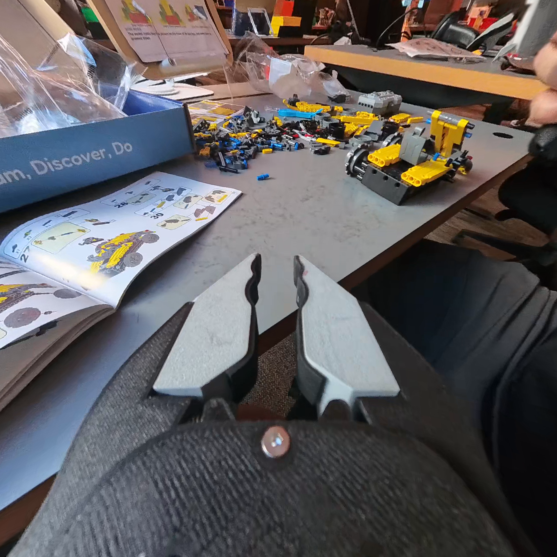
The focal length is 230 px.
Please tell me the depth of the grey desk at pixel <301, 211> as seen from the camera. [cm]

The grey desk at pixel <301, 211> has a depth from the camera of 25.6 centimeters.

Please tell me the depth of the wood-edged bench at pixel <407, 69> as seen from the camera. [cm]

The wood-edged bench at pixel <407, 69> has a depth from the camera of 59.8 centimeters.

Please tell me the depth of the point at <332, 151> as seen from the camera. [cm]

The point at <332, 151> has a depth from the camera of 37.8 centimeters.

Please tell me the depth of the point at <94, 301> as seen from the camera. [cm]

The point at <94, 301> has a depth from the camera of 15.4 centimeters.

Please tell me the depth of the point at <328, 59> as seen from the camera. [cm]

The point at <328, 59> has a depth from the camera of 74.3 centimeters.

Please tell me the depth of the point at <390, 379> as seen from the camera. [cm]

The point at <390, 379> has a depth from the camera of 6.6 centimeters.

